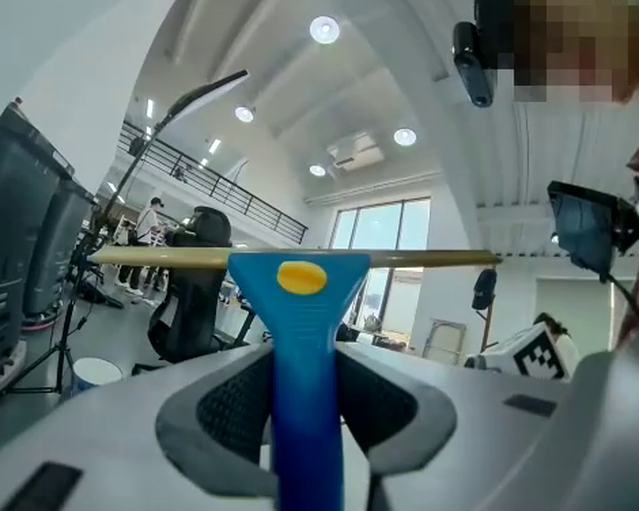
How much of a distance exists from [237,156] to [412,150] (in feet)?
17.08

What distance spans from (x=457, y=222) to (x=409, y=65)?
4175 mm

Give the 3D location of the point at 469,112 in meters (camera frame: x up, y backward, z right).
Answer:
(1.211, -1.339, 1.333)

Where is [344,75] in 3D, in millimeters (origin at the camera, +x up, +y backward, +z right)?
(4089, -3710, 654)

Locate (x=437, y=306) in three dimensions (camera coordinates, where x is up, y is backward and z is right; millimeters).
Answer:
(-1106, -4081, 2515)

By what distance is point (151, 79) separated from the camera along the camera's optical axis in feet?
10.75

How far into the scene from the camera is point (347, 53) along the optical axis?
321.3 cm

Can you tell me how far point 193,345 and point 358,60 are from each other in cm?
542.6

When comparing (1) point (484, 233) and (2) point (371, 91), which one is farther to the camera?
(2) point (371, 91)

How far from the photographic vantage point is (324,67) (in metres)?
3.62

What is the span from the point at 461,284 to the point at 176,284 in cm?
479.4

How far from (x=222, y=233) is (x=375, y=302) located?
4850 millimetres

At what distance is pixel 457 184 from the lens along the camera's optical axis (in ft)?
6.34

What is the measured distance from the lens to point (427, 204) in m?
5.07

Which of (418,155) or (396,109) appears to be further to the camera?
(418,155)

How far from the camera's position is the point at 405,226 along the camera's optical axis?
5316 mm

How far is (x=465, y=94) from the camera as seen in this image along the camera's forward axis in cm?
109.6

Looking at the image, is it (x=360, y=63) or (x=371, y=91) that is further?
(x=371, y=91)

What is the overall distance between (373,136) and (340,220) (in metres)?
2.85

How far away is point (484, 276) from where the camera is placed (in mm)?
1227

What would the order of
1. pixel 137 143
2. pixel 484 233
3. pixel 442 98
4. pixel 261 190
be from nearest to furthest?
pixel 442 98 < pixel 484 233 < pixel 137 143 < pixel 261 190

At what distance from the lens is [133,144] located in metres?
3.71

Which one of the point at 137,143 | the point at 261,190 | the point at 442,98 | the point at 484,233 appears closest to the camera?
the point at 442,98
